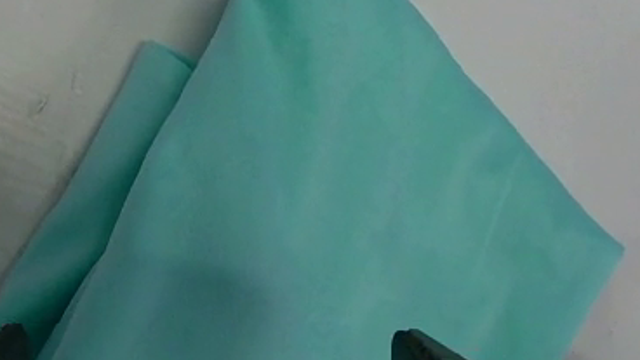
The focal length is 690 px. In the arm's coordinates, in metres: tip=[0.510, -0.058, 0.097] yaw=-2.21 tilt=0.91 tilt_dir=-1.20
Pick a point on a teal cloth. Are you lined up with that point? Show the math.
Teal cloth: at (298, 197)
Where the gripper would land if lowered straight down: (111, 296)
Error right in the image ≈ 0.064 m
Error up in the image ≈ 0.026 m
Image right, in the arm's axes = (cos(yaw), sin(yaw)) = (cos(-2.21), sin(-2.21)) = (-0.597, -0.803)
Image up, in the arm's axes = (-sin(yaw), cos(yaw)) = (0.803, -0.597)
Move = error right × image right + error up × image up = 0.064 × (-0.597, -0.803) + 0.026 × (0.803, -0.597) = (-0.017, -0.067) m
Target = tip + move = (0.510, -0.058) + (-0.017, -0.067) = (0.493, -0.125) m
Length of the move = √((-0.017)² + (-0.067)²) = 0.069 m
Lined up (within 0.02 m)? 0.069 ≥ 0.02, so no
